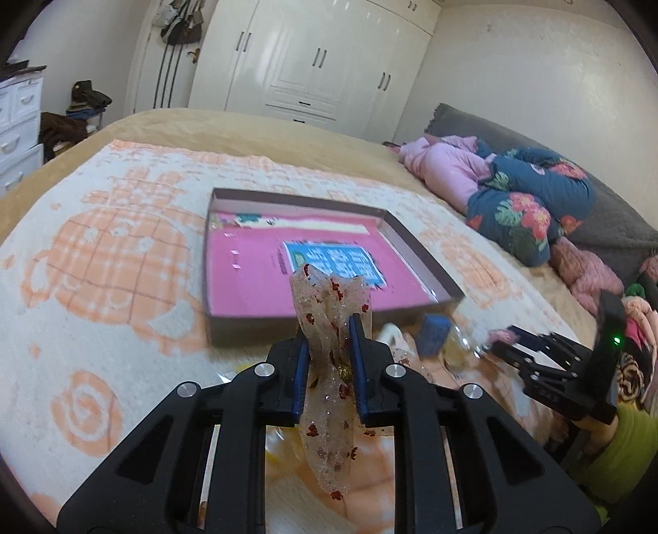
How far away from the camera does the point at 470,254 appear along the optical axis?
52.0cm

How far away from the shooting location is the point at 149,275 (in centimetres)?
20.8

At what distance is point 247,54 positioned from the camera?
1745 mm

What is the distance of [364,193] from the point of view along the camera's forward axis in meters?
0.59

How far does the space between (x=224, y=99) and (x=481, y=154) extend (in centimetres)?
232.1

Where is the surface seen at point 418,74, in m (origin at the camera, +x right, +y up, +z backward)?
(1.078, 2.243, -2.287)

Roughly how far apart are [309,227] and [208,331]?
24.4 centimetres

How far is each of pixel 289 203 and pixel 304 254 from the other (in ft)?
0.34

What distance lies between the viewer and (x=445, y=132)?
1795 millimetres

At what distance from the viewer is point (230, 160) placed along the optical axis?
1.709 ft

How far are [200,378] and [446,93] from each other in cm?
289.1

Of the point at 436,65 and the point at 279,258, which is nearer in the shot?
the point at 279,258

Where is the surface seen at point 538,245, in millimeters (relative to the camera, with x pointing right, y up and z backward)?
(638, 50, -577)

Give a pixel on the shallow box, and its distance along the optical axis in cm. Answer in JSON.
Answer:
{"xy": [255, 329], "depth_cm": 18.4}

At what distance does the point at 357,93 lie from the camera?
2.33m

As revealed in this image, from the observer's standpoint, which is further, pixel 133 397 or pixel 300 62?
pixel 300 62

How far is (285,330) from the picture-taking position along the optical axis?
19.7cm

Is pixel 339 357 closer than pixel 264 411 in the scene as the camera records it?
No

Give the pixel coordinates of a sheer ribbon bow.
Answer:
(329, 394)
